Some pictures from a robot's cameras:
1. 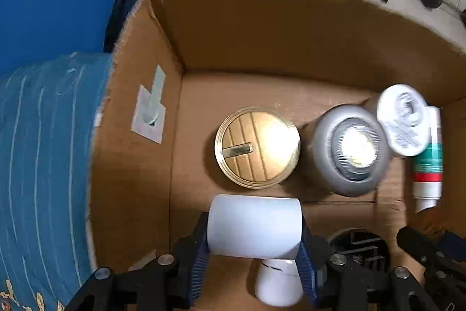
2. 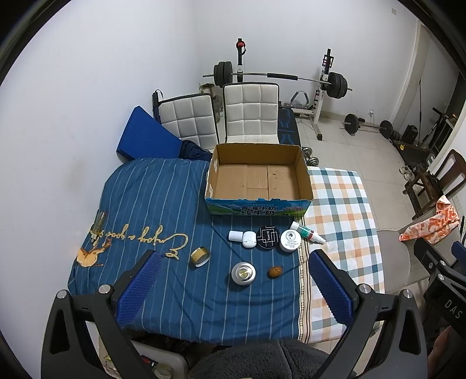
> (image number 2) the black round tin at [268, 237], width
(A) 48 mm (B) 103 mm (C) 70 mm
C
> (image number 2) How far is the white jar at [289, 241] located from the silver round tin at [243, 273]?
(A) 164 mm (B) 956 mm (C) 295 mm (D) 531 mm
A
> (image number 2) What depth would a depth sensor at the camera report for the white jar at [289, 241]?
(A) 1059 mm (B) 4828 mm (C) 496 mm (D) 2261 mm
C
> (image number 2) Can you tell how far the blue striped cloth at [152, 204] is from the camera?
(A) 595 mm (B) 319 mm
A
